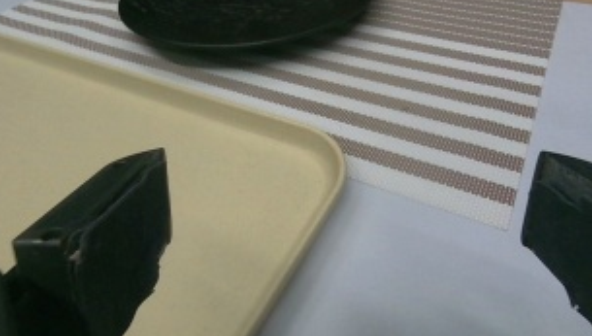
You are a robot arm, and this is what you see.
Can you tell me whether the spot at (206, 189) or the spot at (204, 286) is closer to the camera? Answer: spot at (204, 286)
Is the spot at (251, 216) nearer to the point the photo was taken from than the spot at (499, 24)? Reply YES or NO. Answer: YES
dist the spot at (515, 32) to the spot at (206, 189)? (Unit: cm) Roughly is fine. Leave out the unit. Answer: 24
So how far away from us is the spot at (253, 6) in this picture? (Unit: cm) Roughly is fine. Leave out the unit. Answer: 33
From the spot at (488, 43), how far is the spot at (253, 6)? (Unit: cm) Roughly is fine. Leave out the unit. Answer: 18
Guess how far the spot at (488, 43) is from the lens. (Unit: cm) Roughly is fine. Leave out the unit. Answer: 28
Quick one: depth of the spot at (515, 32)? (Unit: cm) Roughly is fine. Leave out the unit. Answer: 29
